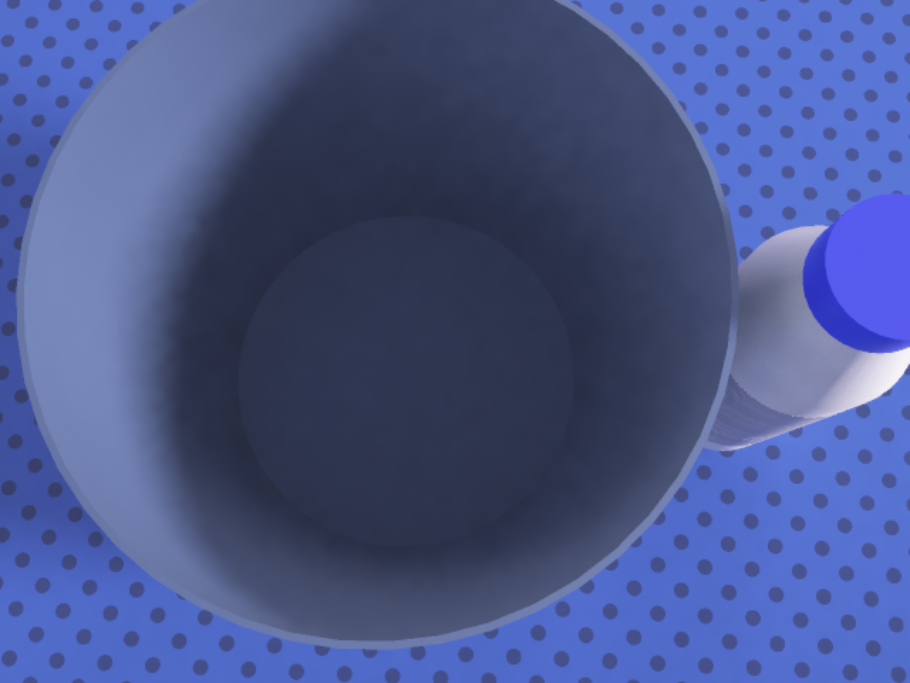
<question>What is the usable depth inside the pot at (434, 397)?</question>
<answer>121 mm</answer>
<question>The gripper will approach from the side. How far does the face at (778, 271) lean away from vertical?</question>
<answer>19 degrees</answer>
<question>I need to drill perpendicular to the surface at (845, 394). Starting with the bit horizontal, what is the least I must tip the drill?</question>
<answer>19 degrees</answer>
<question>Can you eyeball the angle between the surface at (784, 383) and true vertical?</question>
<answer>19 degrees</answer>
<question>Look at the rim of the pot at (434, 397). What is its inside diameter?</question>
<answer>148 mm</answer>
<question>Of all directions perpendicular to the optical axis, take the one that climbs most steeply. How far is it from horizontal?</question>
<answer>12 degrees</answer>
